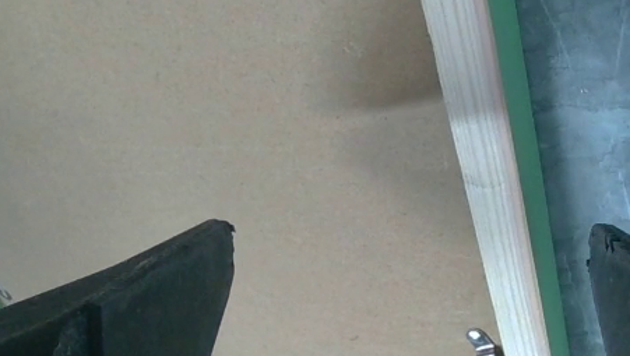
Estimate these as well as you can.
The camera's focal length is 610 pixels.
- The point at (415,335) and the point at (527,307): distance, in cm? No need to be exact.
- 6cm
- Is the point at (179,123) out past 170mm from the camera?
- yes
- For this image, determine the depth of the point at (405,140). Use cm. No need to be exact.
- 17cm
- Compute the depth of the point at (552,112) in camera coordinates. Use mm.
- 151mm
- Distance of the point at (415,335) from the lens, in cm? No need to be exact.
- 22cm
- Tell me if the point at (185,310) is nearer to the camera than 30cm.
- yes
